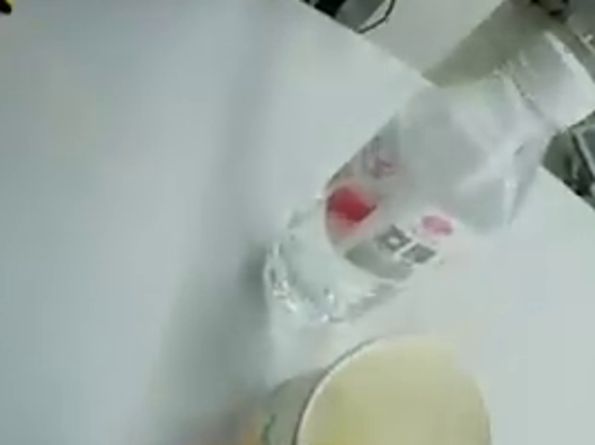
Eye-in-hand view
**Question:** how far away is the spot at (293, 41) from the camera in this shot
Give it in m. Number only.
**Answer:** 0.398

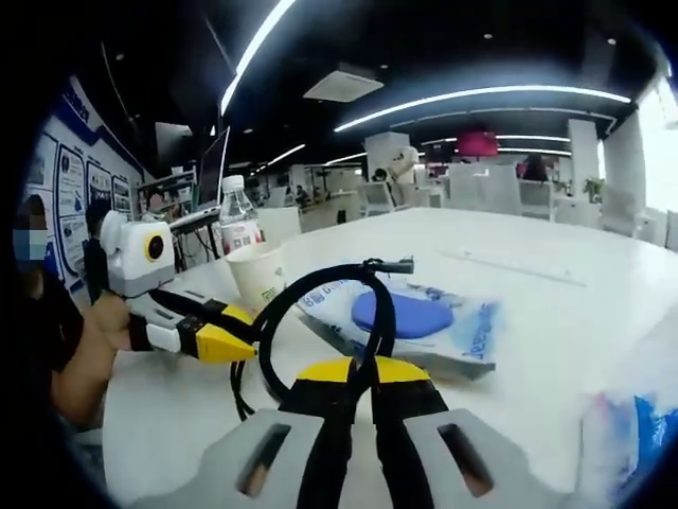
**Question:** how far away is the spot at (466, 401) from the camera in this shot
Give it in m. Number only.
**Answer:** 0.123

